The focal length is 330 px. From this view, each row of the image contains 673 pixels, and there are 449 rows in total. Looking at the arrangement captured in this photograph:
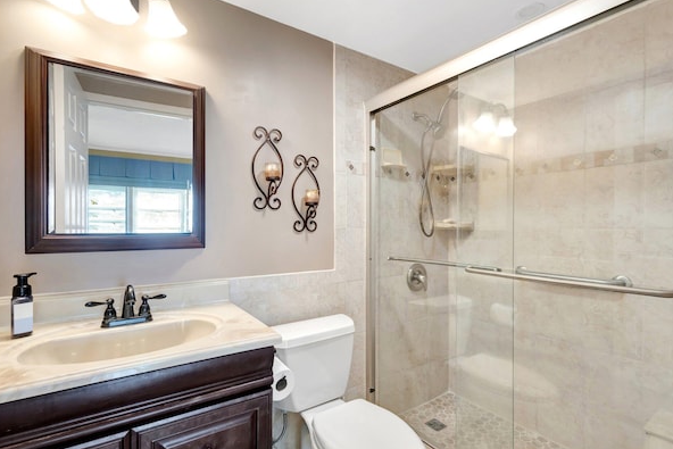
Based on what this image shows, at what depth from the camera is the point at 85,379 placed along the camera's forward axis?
0.78 meters

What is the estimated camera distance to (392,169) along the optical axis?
207 centimetres

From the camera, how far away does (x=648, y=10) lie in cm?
131

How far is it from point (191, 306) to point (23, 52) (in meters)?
1.09

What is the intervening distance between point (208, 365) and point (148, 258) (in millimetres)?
614

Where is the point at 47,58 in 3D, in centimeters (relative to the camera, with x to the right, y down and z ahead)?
(-102, -59, 117)

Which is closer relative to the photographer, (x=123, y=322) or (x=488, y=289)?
(x=123, y=322)

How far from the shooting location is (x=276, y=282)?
5.40 ft

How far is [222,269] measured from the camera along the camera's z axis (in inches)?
59.3

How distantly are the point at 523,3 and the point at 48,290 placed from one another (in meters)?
2.31

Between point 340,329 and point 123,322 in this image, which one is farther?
point 340,329

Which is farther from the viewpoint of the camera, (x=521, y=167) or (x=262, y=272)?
(x=521, y=167)

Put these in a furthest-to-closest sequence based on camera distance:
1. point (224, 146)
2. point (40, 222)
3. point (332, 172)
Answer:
point (332, 172) → point (224, 146) → point (40, 222)

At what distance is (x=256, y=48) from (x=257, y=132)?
412mm

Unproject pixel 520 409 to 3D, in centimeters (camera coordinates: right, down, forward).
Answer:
(109, 110, 194)

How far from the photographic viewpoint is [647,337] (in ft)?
5.07

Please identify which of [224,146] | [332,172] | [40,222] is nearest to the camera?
[40,222]

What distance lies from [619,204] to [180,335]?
6.86ft

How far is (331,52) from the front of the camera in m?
1.86

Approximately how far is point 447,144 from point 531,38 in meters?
0.75

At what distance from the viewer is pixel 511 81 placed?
155cm

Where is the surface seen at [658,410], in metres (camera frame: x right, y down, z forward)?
(1.47, 0.85, 1.49)

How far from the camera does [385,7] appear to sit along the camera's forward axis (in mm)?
1578
